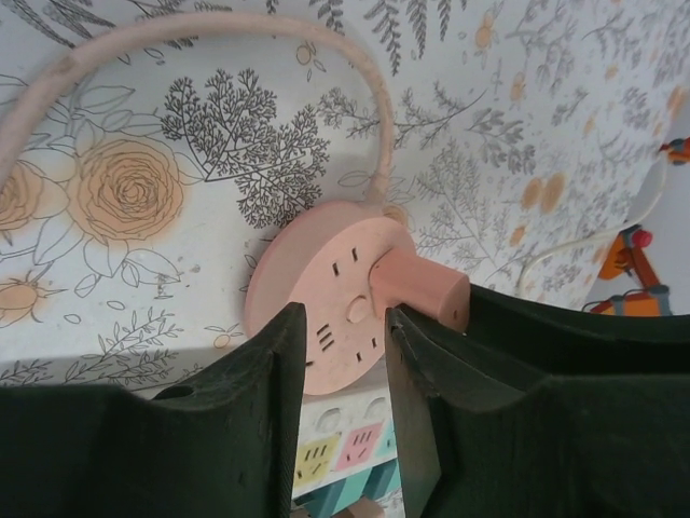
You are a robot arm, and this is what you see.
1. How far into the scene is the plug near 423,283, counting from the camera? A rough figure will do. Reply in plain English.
Roughly 8 inches from the viewpoint.
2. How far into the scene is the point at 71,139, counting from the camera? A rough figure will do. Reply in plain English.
Roughly 5 inches from the viewpoint.
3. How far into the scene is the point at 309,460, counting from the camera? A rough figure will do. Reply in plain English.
Roughly 10 inches from the viewpoint.
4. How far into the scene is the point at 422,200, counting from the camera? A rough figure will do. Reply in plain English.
Roughly 11 inches from the viewpoint.
